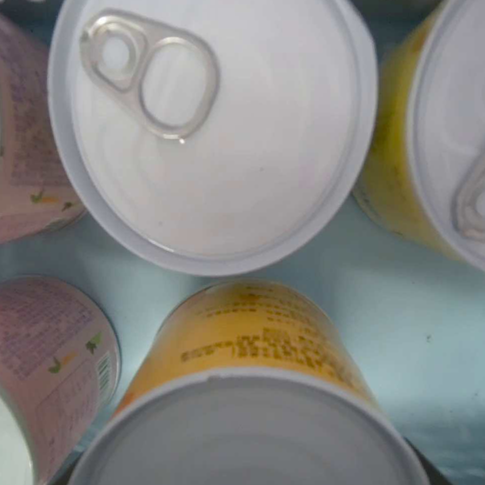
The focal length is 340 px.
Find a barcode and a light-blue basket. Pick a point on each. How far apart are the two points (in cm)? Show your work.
Barcode: at (105, 361), depth ≈ 15.0 cm
Light-blue basket: at (455, 340), depth ≈ 15.0 cm
Gap across the image ≈ 15.6 cm
Depth gap = 15.0 - 15.0 = 0.0 cm
Total distance = √(gap across the image² + depth gap²) = √(15.6² + 0.0²) = 15.6 cm
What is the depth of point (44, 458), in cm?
10.9
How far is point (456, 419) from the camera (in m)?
0.157
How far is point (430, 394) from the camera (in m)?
0.156
